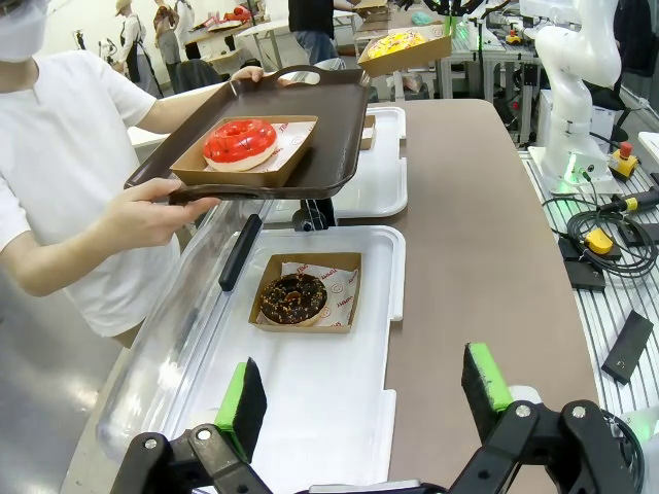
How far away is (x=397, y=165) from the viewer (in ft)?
2.349

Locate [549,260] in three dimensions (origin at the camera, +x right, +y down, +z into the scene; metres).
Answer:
(0.343, 0.014, 0.508)

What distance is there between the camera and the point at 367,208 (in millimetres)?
642

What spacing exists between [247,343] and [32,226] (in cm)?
42.7

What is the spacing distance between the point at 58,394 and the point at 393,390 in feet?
6.504

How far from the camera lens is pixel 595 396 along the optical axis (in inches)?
13.59

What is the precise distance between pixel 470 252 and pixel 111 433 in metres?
0.526

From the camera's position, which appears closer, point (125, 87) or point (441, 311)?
point (441, 311)

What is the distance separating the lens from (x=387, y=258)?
55.4 cm

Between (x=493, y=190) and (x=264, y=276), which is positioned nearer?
(x=264, y=276)

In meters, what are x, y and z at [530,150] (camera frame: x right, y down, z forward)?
(0.601, -0.299, 0.964)

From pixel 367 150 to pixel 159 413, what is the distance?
2.271 ft

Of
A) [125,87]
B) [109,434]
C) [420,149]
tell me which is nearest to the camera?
[109,434]

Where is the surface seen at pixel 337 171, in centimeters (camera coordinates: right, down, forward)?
(1.1, -9.4, 43.1)

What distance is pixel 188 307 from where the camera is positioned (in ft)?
1.095

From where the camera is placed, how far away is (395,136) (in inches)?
32.89

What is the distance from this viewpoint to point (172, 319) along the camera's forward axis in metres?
0.333

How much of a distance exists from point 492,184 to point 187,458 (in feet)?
2.296

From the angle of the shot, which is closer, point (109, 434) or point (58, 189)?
point (109, 434)

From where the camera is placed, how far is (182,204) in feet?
1.381

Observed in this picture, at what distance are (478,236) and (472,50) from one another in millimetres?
2034

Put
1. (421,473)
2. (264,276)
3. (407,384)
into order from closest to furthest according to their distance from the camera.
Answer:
(421,473) → (407,384) → (264,276)

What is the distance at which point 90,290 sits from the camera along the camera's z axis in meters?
0.640
